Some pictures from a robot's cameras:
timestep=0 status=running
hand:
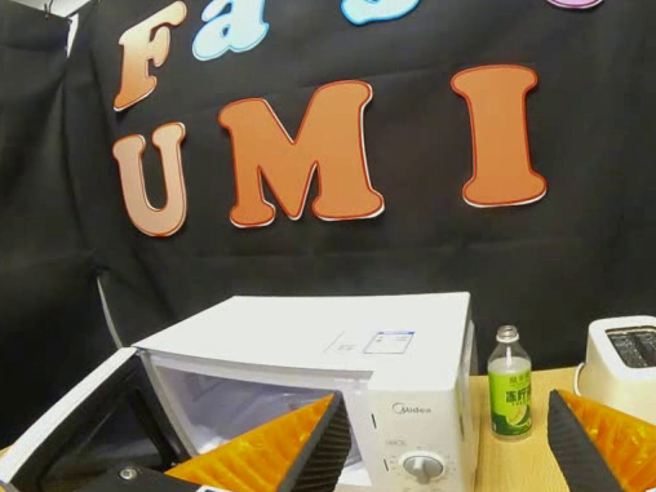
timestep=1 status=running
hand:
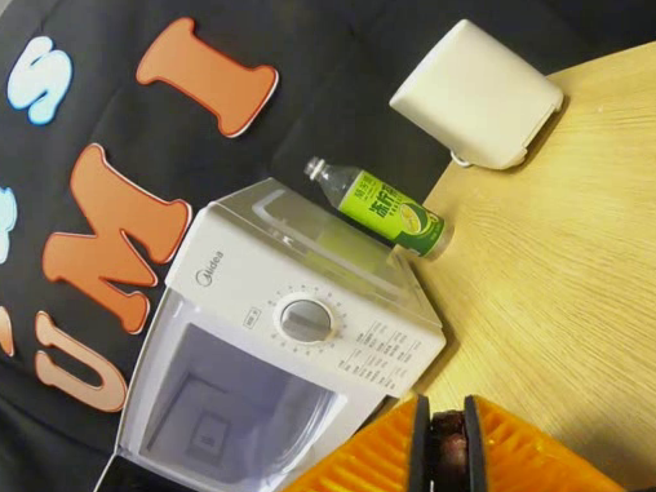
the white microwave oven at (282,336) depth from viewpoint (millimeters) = 315
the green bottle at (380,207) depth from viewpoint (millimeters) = 473
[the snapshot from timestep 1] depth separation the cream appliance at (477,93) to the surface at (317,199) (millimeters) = 421
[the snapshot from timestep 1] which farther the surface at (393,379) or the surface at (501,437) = surface at (393,379)
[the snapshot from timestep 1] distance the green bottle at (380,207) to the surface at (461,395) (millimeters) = 269
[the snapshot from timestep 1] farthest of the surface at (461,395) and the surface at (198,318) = surface at (198,318)
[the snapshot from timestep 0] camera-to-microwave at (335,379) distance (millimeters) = 394
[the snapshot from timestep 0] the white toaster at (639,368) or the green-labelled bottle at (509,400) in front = white toaster
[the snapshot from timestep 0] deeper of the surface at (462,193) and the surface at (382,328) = surface at (462,193)
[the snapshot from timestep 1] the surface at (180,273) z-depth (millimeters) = 305
